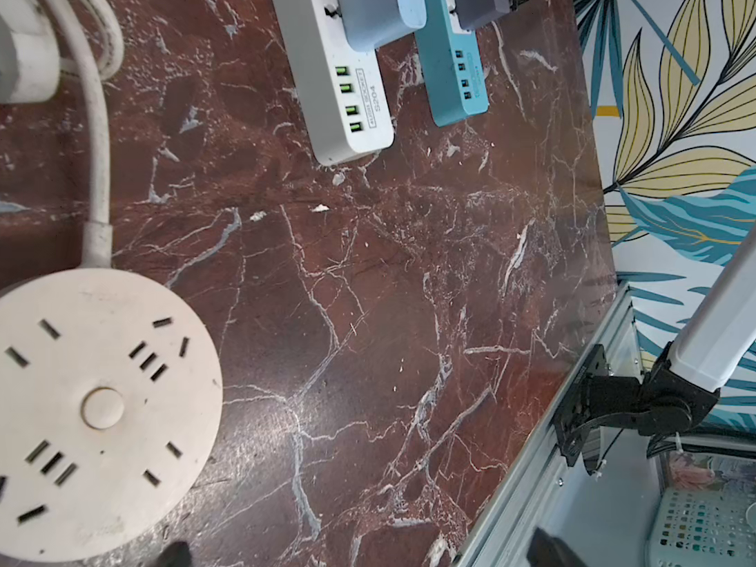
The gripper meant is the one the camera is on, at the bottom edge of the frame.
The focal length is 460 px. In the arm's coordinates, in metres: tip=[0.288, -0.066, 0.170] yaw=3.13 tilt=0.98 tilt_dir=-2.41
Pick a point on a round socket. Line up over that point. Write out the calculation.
Round socket: pixel (68, 413)
Where the gripper would land: (124, 465)
Error right in the image ≈ -0.020 m
Error up in the image ≈ 0.021 m
Image right, in the arm's axes = (cos(yaw), sin(yaw)) = (cos(3.13), sin(3.13)) = (-1.000, 0.012)
Image up, in the arm's axes = (-sin(yaw), cos(yaw)) = (-0.012, -1.000)
Move = error right × image right + error up × image up = -0.020 × (-1.000, 0.012) + 0.021 × (-0.012, -1.000) = (0.020, -0.021) m
Target = tip + move = (0.288, -0.066) + (0.020, -0.021) = (0.308, -0.087) m
Length of the move = √(0.020² + (-0.021)²) = 0.029 m
Already lined up (within 0.02 m)? 0.029 ≥ 0.02, so no
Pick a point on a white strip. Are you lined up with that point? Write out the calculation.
White strip: pixel (347, 98)
Where the gripper would land: (124, 465)
Error right in the image ≈ 0.116 m
Error up in the image ≈ 0.185 m
Image right, in the arm's axes = (cos(yaw), sin(yaw)) = (cos(3.13), sin(3.13)) = (-1.000, 0.012)
Image up, in the arm's axes = (-sin(yaw), cos(yaw)) = (-0.012, -1.000)
Move = error right × image right + error up × image up = 0.116 × (-1.000, 0.012) + 0.185 × (-0.012, -1.000) = (-0.118, -0.184) m
Target = tip + move = (0.288, -0.066) + (-0.118, -0.184) = (0.170, -0.250) m
Length of the move = √((-0.118)² + (-0.184)²) = 0.219 m
Lined up (within 0.02 m)? 0.219 ≥ 0.02, so no
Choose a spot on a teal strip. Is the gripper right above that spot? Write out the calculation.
Teal strip: pixel (455, 70)
Where the gripper would land: (124, 465)
Error right in the image ≈ 0.241 m
Error up in the image ≈ 0.259 m
Image right, in the arm's axes = (cos(yaw), sin(yaw)) = (cos(3.13), sin(3.13)) = (-1.000, 0.012)
Image up, in the arm's axes = (-sin(yaw), cos(yaw)) = (-0.012, -1.000)
Move = error right × image right + error up × image up = 0.241 × (-1.000, 0.012) + 0.259 × (-0.012, -1.000) = (-0.244, -0.256) m
Target = tip + move = (0.288, -0.066) + (-0.244, -0.256) = (0.044, -0.322) m
Length of the move = √((-0.244)² + (-0.256)²) = 0.354 m
Lined up (within 0.02 m)? 0.354 ≥ 0.02, so no
